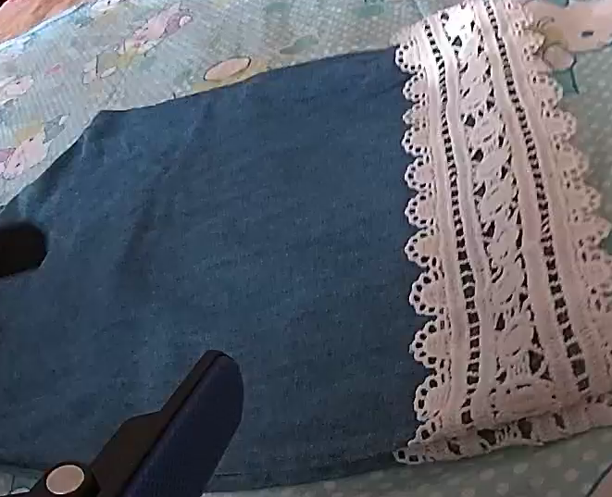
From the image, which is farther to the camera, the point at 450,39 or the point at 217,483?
the point at 450,39

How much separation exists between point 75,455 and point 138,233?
0.375 ft

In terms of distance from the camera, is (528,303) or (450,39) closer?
(528,303)

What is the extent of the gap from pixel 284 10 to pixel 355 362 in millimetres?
315

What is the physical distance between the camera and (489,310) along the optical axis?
16.4cm

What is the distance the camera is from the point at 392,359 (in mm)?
176

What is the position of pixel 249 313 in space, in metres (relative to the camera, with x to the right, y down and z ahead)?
(-0.022, 0.025, 0.217)

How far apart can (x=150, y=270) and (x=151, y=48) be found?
0.943ft

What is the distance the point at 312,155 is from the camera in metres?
0.260

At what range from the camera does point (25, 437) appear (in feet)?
0.788

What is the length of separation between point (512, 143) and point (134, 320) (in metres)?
0.175

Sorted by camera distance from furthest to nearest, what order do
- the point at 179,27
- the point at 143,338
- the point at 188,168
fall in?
1. the point at 179,27
2. the point at 188,168
3. the point at 143,338

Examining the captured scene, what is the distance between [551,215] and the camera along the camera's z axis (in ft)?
0.541

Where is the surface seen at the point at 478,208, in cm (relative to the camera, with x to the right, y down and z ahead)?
(5.9, -1.4, 19.0)

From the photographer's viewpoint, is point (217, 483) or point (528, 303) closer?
point (528, 303)

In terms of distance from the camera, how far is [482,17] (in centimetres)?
24.1

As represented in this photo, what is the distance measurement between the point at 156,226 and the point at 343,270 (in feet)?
0.375

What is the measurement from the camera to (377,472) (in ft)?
0.531

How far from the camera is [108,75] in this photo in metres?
0.481

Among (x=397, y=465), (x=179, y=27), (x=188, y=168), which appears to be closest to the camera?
(x=397, y=465)

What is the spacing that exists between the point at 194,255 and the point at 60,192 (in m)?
0.156

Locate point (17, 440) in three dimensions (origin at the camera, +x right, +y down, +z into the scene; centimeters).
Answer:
(-14.7, 9.2, 24.2)

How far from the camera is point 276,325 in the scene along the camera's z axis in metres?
0.207
